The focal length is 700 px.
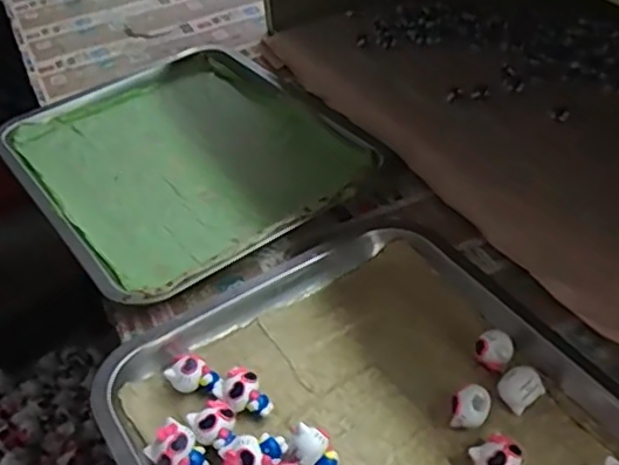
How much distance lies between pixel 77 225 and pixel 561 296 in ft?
1.21

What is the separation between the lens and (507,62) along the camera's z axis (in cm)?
68.5

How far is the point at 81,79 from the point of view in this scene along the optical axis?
780 millimetres

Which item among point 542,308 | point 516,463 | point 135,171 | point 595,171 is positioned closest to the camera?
point 516,463

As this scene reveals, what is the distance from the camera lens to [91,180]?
0.62m

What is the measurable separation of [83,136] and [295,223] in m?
0.27

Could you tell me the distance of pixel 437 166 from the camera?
1.880 ft

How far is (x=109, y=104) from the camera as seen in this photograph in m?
0.72

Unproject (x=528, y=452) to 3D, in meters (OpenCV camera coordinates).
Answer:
(0.123, 0.124, 0.398)

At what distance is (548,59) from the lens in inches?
26.68

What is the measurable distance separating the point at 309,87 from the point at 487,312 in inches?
12.94

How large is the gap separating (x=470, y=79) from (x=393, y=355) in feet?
1.08

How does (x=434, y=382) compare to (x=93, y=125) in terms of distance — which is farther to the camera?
(x=93, y=125)

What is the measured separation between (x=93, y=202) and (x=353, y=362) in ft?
0.93

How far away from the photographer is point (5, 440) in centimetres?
65.5

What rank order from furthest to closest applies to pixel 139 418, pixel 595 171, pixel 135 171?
pixel 135 171
pixel 595 171
pixel 139 418

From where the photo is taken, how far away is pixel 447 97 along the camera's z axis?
652mm

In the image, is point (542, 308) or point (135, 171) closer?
point (542, 308)

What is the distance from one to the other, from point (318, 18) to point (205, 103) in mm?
189

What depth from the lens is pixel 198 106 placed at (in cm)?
69.8

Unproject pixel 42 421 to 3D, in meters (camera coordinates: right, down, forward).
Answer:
(-0.255, 0.180, 0.675)

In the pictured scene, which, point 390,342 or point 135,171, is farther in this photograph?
point 135,171

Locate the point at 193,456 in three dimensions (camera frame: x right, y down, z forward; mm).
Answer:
(-65, 125, 395)
